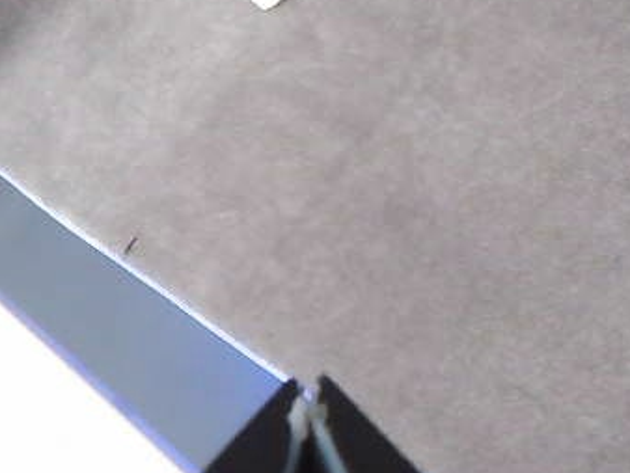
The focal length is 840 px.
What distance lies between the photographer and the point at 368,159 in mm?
352

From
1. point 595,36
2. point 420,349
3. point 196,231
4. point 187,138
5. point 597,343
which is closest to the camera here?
point 597,343

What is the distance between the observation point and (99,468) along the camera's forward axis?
0.348 metres

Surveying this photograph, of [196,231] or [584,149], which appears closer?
[584,149]

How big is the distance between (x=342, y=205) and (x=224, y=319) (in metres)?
0.068

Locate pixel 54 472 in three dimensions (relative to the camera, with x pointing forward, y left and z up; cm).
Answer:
(35.5, 11.0, -10.0)

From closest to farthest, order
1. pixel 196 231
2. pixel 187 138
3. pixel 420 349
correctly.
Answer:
1. pixel 420 349
2. pixel 196 231
3. pixel 187 138

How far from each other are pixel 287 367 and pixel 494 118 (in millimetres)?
129

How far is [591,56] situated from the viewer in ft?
1.080

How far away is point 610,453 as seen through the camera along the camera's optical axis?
270 millimetres

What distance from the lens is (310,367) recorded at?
32.4cm

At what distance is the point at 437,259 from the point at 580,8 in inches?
4.68

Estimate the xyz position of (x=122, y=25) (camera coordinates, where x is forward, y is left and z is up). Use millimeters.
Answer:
(449, 103, 113)

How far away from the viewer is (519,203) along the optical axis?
31.6cm

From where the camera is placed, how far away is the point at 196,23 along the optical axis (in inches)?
16.79

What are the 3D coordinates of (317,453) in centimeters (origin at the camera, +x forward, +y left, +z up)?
(11.2, 0.0, -2.9)

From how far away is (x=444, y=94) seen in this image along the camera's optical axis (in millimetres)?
350

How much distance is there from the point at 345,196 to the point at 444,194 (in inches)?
1.67

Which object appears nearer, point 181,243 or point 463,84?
point 463,84

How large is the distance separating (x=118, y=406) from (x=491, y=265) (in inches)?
6.66

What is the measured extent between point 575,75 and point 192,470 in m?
0.219

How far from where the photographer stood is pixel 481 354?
29.9 centimetres
